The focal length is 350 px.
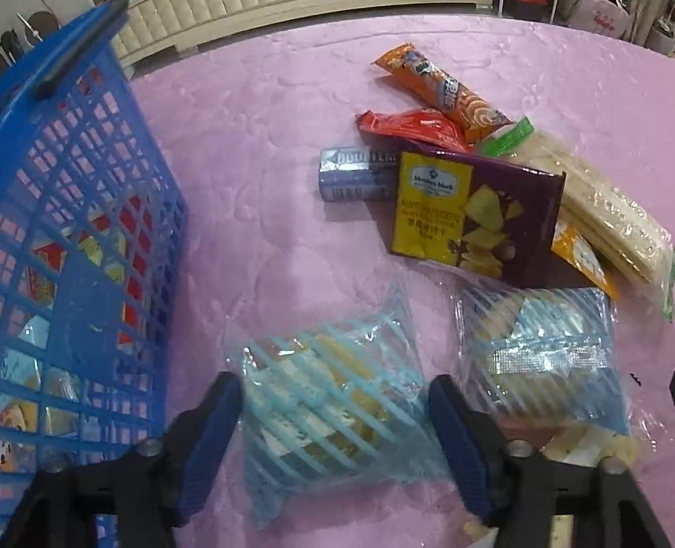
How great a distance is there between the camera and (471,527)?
100 mm

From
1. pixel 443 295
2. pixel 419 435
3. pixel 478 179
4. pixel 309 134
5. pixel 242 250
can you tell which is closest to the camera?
pixel 419 435

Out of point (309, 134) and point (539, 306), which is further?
point (309, 134)

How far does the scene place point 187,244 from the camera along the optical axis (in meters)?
0.182

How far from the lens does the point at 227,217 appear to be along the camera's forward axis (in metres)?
0.187

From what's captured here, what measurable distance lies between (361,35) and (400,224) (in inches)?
9.08

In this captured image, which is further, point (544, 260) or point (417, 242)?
point (417, 242)

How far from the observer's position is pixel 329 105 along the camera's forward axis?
222mm

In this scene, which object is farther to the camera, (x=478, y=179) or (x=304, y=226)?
(x=304, y=226)

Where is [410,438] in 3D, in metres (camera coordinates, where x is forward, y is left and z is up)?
(0.102, -0.024, -0.053)

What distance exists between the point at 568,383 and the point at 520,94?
21.4 centimetres

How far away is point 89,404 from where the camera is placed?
0.278 ft

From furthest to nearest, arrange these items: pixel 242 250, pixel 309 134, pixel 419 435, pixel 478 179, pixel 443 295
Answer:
1. pixel 309 134
2. pixel 242 250
3. pixel 443 295
4. pixel 478 179
5. pixel 419 435

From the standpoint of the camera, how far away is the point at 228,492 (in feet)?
0.402

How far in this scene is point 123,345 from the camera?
0.111 metres

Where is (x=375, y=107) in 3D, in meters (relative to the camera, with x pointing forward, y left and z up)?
(0.216, -0.026, 0.112)

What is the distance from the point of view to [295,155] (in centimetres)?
20.2

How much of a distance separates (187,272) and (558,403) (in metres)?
0.182

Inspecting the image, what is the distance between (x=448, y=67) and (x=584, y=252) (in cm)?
18.6

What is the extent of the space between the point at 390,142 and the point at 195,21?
4.695 feet

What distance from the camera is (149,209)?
0.140 m

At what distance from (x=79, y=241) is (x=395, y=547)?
0.522ft

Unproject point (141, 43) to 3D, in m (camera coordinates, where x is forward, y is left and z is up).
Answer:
(1.050, 0.808, 0.970)
